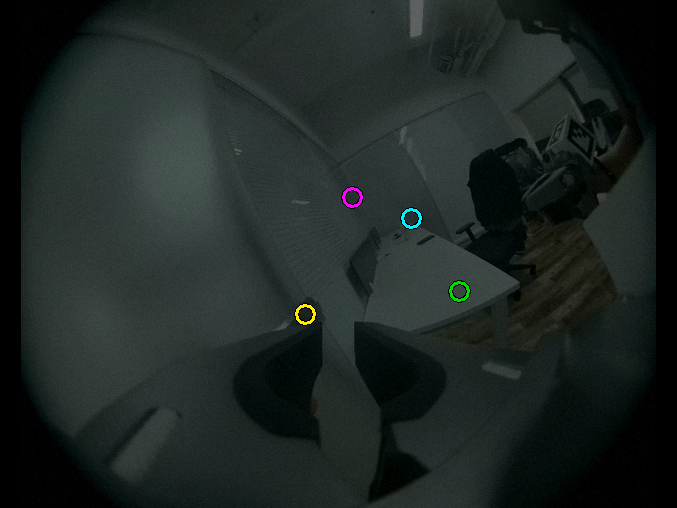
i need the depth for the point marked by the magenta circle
roughly 6.4ft

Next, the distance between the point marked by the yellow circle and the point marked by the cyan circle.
roughly 8.4ft

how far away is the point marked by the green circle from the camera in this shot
roughly 1.4ft

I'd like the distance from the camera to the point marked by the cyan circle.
roughly 7.7ft

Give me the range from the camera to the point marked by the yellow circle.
roughly 0.9ft

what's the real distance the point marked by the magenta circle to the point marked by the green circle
roughly 5.8ft

